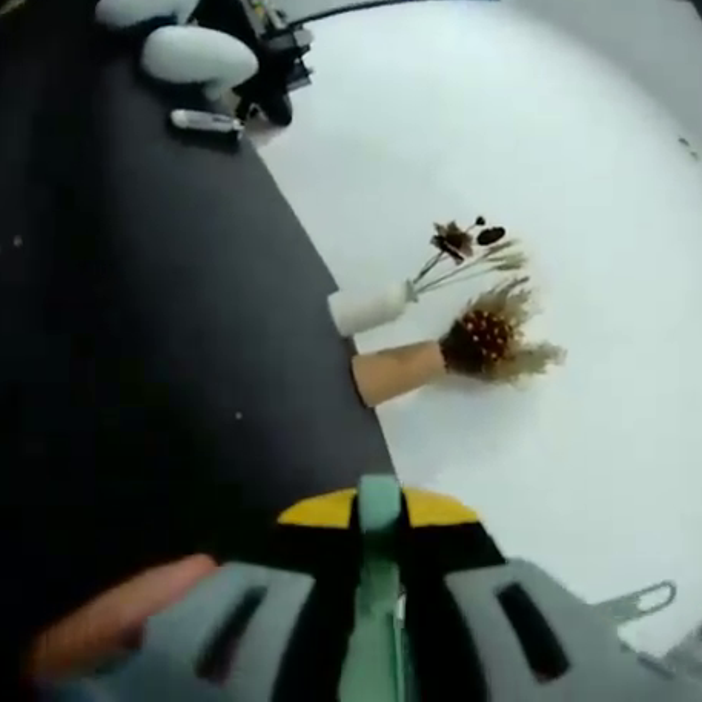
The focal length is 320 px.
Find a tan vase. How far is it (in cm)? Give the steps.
Pixel: (387, 372)
Endpoints: (391, 347), (406, 392)
Size in the image = sqrt((406 - 391)^2 + (392 - 347)^2) = 47 px
Real size: about 7.3 cm
Distance from the camera = focal length * real size / size in the image = 320 * 7.3 / 47 = 49.7 cm
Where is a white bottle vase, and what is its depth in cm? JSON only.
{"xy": [357, 311], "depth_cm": 48.9}
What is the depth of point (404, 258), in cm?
68.7
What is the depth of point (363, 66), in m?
0.934
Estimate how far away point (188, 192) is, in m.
0.140
